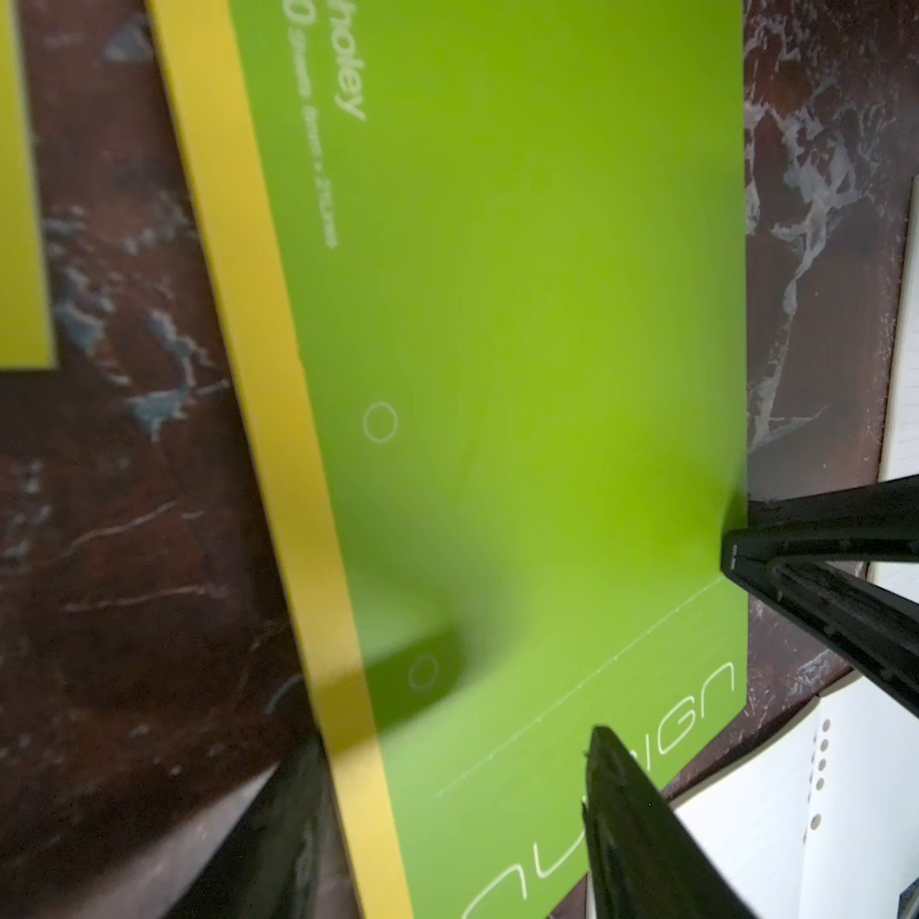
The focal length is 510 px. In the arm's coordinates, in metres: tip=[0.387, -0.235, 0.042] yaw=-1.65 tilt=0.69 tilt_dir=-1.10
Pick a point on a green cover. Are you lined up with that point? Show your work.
Green cover: at (501, 151)
Where the gripper would land, going straight down: (410, 703)
Error right in the picture ≈ 0.021 m
Error up in the picture ≈ 0.107 m
Picture right, in the arm's axes = (cos(yaw), sin(yaw)) = (cos(-1.65), sin(-1.65)) = (-0.079, -0.997)
Picture up, in the arm's axes = (-sin(yaw), cos(yaw)) = (0.997, -0.079)
Move = error right × picture right + error up × picture up = 0.021 × (-0.079, -0.997) + 0.107 × (0.997, -0.079) = (0.105, -0.029) m
Target = tip + move = (0.387, -0.235) + (0.105, -0.029) = (0.492, -0.264) m
Length of the move = √(0.105² + (-0.029)²) = 0.109 m
Lined up (within 0.02 m)? 0.109 ≥ 0.02, so no
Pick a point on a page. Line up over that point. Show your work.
Page: at (746, 815)
Where the gripper would land, going straight down: (410, 703)
Error right in the picture ≈ 0.154 m
Error up in the picture ≈ -0.101 m
Picture right, in the arm's axes = (cos(yaw), sin(yaw)) = (cos(-1.65), sin(-1.65)) = (-0.079, -0.997)
Picture up, in the arm's axes = (-sin(yaw), cos(yaw)) = (0.997, -0.079)
Move = error right × picture right + error up × picture up = 0.154 × (-0.079, -0.997) + (-0.101) × (0.997, -0.079) = (-0.113, -0.146) m
Target = tip + move = (0.387, -0.235) + (-0.113, -0.146) = (0.274, -0.381) m
Length of the move = √((-0.113)² + (-0.146)²) = 0.185 m
Already lined up (within 0.02 m)? 0.185 ≥ 0.02, so no
